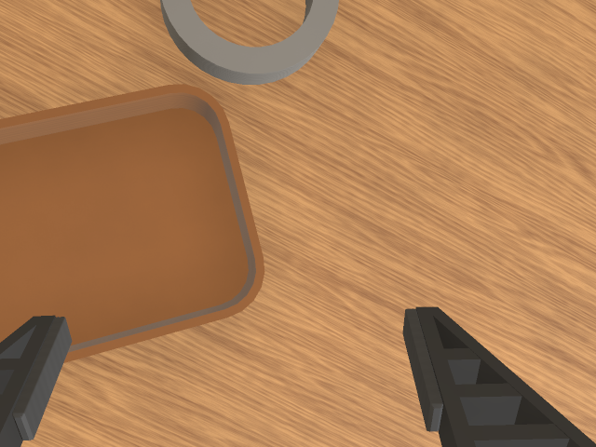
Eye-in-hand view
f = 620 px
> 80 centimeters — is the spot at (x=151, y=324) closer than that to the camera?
Yes.
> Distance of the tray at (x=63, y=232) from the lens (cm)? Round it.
That's 36 centimeters.
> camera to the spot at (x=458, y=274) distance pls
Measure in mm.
The depth is 409 millimeters.
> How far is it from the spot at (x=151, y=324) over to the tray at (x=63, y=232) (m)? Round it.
0.07 meters
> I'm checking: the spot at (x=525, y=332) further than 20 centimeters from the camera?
Yes.
